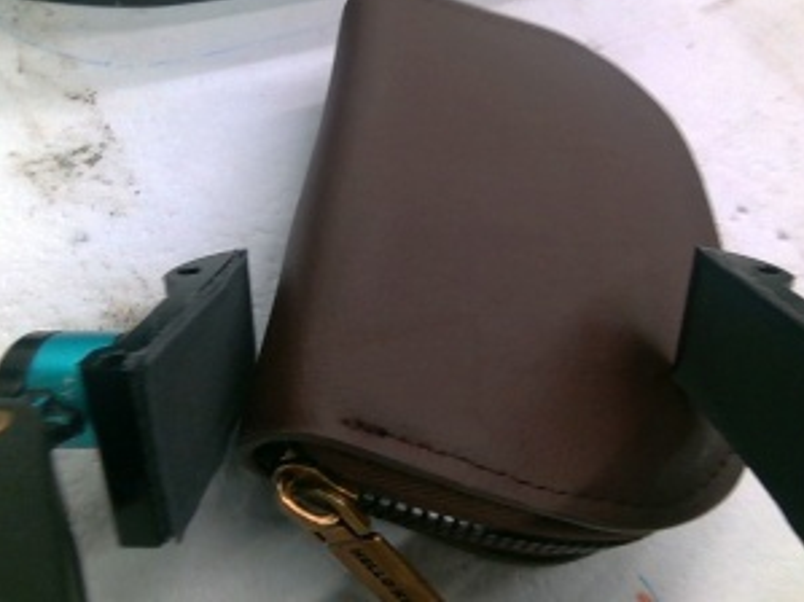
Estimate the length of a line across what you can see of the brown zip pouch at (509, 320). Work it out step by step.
Physical size ≈ 6.7 cm
Edge pixels: (285, 265), (672, 360)
Apparent size = √((672 − 285)² + (360 − 265)²) = 398 px
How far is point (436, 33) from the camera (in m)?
0.134
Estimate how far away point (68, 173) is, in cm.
11.4
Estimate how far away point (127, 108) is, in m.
0.126
